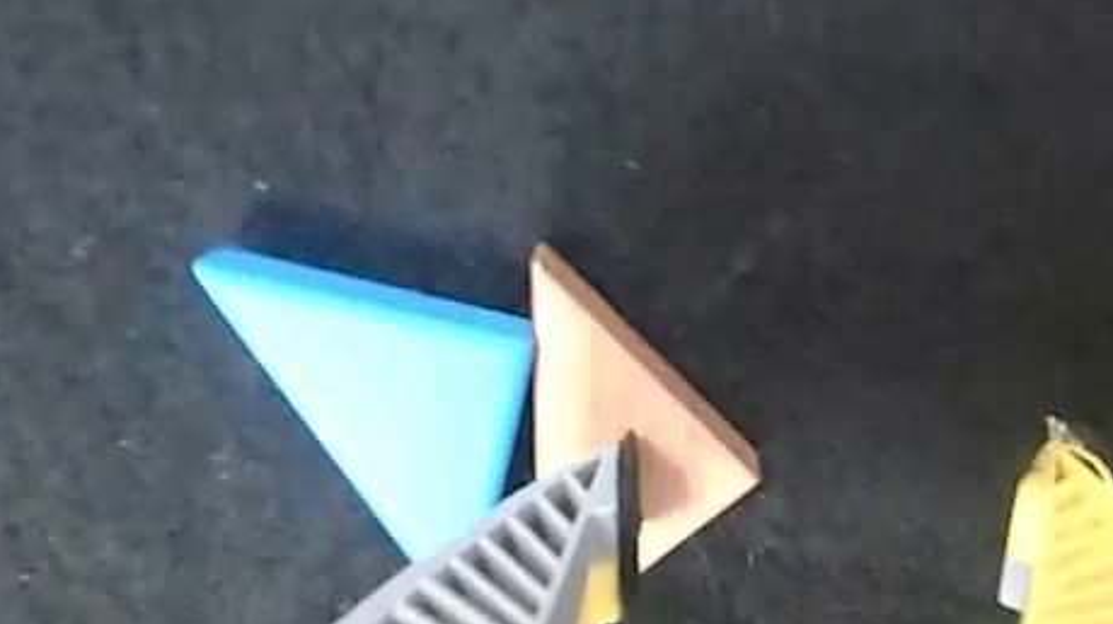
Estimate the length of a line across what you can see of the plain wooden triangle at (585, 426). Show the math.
True span ≈ 1.9 cm
Edges: (538, 474), (660, 353)
Span in pixels = √((660 - 538)² + (474 - 353)²) = 172 px
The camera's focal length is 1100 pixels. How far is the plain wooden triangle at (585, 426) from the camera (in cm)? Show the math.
Depth = focal length · true span / span in pixels = 1100 · 1.9 / 172 = 12.2 cm
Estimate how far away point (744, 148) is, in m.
0.111
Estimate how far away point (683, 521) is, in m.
0.124
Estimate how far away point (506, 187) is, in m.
0.113
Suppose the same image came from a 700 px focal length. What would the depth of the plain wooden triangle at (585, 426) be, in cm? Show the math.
Depth = focal length · true span / span in pixels = 700 · 1.9 / 172 = 7.7 cm
